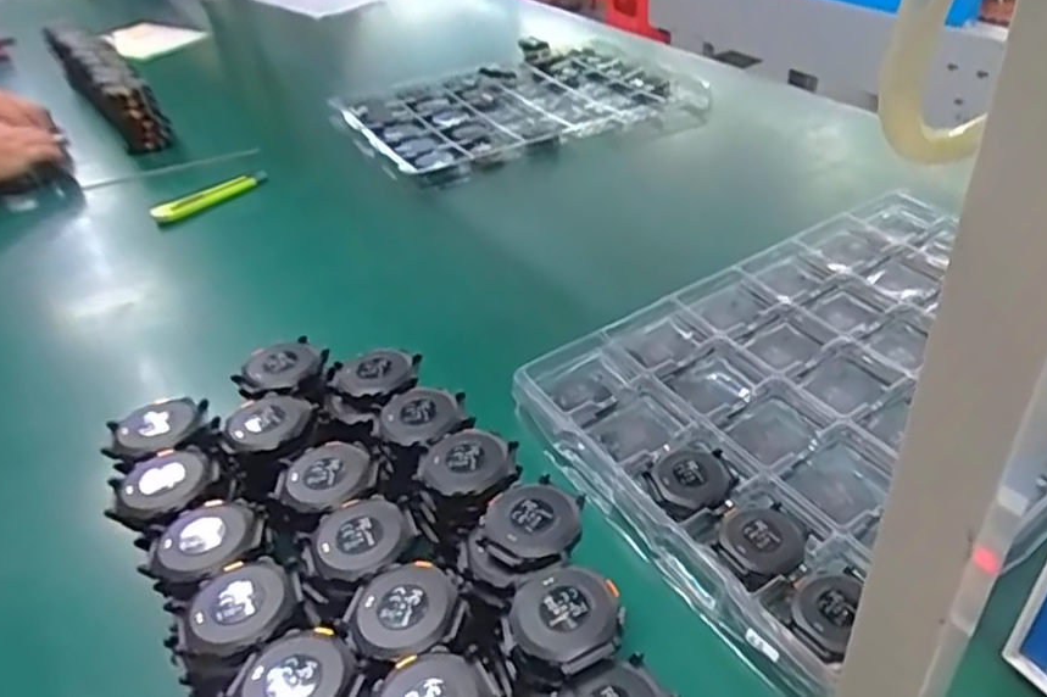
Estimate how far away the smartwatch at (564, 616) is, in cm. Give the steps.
Edges: (564, 566), (564, 680)
Physical size ≈ 5.2 cm
Size in pixels = 680 − 566 = 114 px
Focal length ≈ 770 px
Distance = focal length × physical size / size in pixels = 770 × 5.2 / 114 = 35.1 cm
